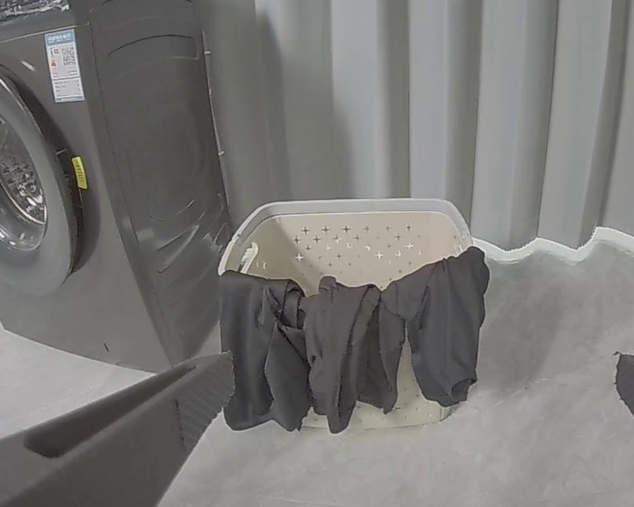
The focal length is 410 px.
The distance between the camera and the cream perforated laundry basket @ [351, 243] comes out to 0.821 m.
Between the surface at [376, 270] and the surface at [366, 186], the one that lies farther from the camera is the surface at [366, 186].
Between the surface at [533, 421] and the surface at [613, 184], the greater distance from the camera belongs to the surface at [613, 184].
